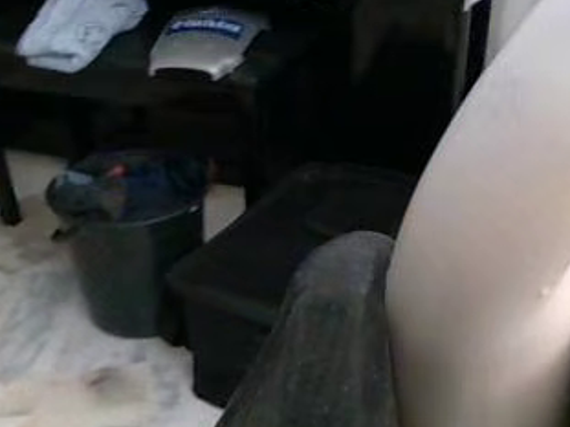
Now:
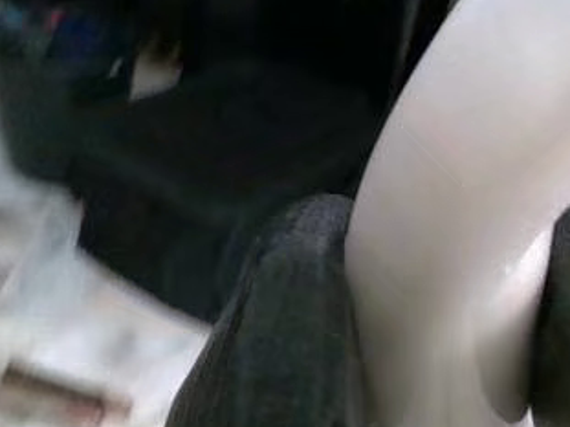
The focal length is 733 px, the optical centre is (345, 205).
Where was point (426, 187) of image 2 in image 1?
moved
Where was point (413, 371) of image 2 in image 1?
moved
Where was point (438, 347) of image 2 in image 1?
moved
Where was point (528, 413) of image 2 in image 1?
on the gripper
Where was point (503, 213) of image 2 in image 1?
moved
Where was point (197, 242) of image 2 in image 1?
hidden
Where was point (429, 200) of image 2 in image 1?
moved
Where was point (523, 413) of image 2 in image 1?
on the gripper
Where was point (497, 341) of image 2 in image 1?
on the gripper
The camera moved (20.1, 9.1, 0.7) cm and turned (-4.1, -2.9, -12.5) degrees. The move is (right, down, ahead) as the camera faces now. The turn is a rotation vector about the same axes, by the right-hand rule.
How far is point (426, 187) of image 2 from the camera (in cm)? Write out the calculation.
In image 1: it moved, so can't triangulate
Depth: about 6.3 cm
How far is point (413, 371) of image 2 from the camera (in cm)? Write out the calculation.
In image 1: it moved, so can't triangulate
Depth: about 7.2 cm
